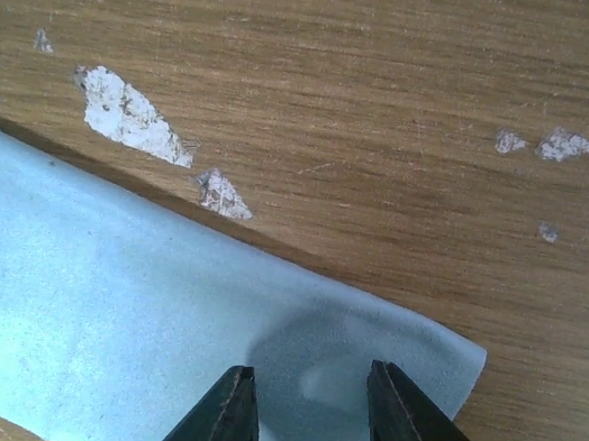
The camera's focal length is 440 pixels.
Prompt: Depth to point [401, 346], please.
A: 5cm
B: 9cm
C: 2cm
Response: B: 9cm

Prompt: Depth of point [567, 306] from the viewer?
A: 18cm
B: 9cm
C: 4cm
Response: B: 9cm

Prompt: Which is farther away in this picture, point [192, 278] or point [453, 431]?
A: point [192, 278]
B: point [453, 431]
Response: A: point [192, 278]

Prompt: camera to point [573, 227] distance pls
A: 4cm
B: 8cm
Response: B: 8cm

Prompt: what is distance of point [137, 419] to the camera
A: 5cm
B: 10cm
C: 20cm
Response: B: 10cm

Prompt: I'd like the distance from the camera to point [219, 190].
A: 9cm
B: 16cm
Response: A: 9cm

